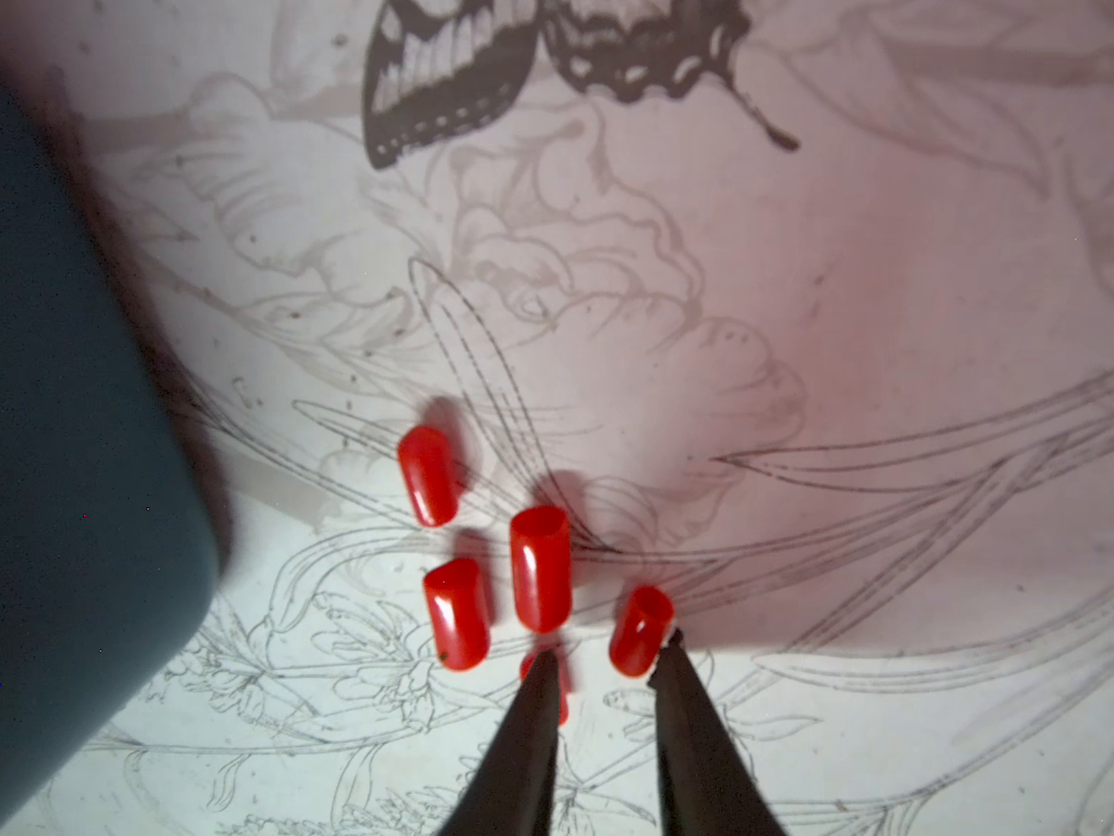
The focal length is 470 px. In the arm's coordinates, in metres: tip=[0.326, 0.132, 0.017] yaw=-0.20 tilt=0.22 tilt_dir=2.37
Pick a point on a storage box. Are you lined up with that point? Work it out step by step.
Storage box: at (61, 434)
Where the gripper would land: (615, 659)
Gap right in the image ≈ -0.092 m
Gap up in the image ≈ 0.049 m
Image right, in the arm's axes = (cos(yaw), sin(yaw)) = (cos(-0.20), sin(-0.20)) = (0.980, -0.199)
Image up, in the arm's axes = (-sin(yaw), cos(yaw)) = (0.199, 0.980)
Move = gap right * image right + gap up * image up = -0.092 * (0.980, -0.199) + 0.049 * (0.199, 0.980) = (-0.080, 0.066) m
Target = tip + move = (0.326, 0.132) + (-0.080, 0.066) = (0.246, 0.198) m
Distance to move = sqrt((-0.080)^2 + 0.066^2) = 0.104 m
Lined up (within 0.02 m)? 0.104 >= 0.02, so no
